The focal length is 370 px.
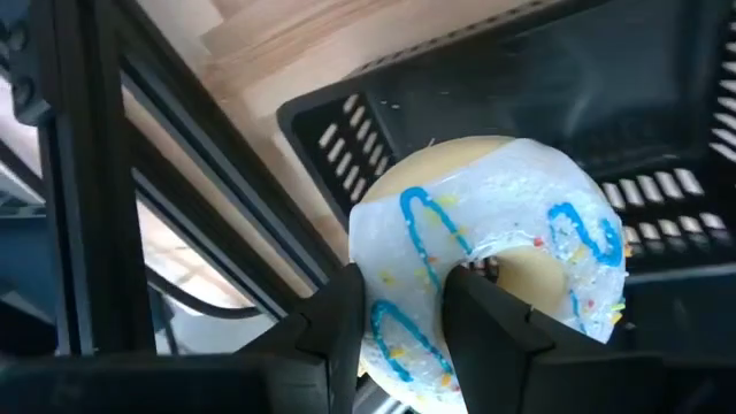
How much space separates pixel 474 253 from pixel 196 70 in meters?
0.161

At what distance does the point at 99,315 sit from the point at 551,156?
14.4cm

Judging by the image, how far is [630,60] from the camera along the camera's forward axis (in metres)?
0.142

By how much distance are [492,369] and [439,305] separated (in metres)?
0.025

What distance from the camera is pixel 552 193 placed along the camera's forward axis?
94mm

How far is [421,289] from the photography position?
93mm

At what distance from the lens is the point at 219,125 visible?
182 mm

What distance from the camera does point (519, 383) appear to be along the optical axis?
0.200 ft

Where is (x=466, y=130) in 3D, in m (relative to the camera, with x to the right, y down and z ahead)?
(0.046, -0.038, 0.177)

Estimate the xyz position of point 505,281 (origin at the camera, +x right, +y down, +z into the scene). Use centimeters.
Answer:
(3.9, 2.0, 10.7)

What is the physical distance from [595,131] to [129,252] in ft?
0.636

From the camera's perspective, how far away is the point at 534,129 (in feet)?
0.555

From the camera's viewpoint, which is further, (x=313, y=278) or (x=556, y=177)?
(x=313, y=278)

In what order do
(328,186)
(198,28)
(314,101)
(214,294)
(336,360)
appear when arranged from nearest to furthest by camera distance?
(336,360), (314,101), (328,186), (198,28), (214,294)

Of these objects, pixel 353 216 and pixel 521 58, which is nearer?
pixel 353 216

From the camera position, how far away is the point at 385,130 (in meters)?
0.182

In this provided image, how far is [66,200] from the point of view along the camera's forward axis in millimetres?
122

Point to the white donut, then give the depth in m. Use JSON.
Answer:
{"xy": [493, 247], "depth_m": 0.093}
